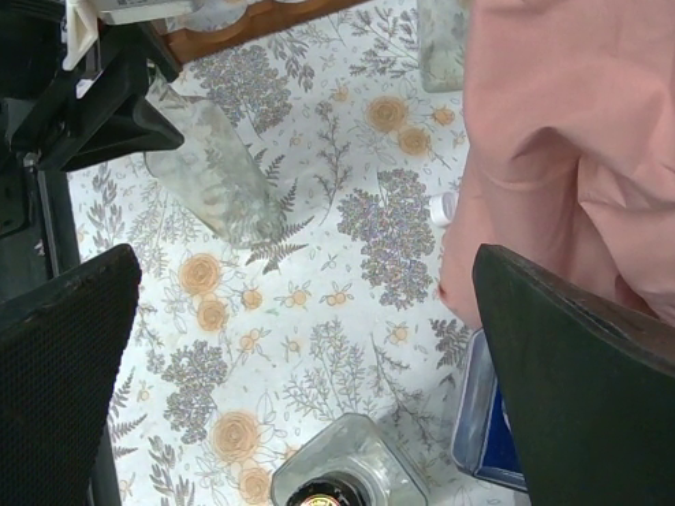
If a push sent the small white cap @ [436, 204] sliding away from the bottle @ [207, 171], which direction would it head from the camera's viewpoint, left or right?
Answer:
right
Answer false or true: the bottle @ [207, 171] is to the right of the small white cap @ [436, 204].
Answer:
false
